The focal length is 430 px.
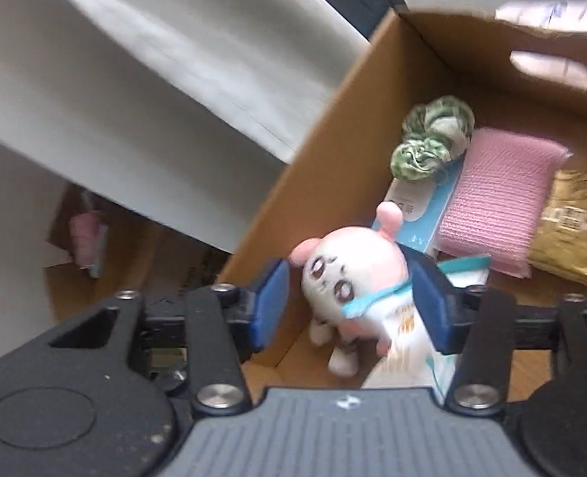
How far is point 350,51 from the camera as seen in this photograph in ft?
2.646

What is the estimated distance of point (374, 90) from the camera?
377 millimetres

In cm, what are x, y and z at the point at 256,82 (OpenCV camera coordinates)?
(-6.9, -27.1, 73.3)

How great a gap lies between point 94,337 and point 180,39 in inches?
25.24

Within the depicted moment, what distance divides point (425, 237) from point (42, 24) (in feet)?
2.183

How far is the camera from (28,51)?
57.9 cm

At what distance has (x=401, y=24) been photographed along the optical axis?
35.8 cm

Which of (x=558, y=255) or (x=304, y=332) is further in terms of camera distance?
(x=304, y=332)

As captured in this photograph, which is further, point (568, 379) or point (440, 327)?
point (440, 327)

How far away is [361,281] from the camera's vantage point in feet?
1.143

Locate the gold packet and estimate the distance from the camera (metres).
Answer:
[573,223], 0.267 metres

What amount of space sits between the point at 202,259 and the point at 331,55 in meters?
0.591

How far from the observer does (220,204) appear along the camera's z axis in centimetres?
88.5

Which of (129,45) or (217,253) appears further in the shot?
(217,253)

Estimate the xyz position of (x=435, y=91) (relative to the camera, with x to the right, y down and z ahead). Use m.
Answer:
(0.141, -0.145, 0.401)

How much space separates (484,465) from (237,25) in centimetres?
77.8

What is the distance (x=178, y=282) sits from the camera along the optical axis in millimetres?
1127

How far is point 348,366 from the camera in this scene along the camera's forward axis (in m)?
0.394
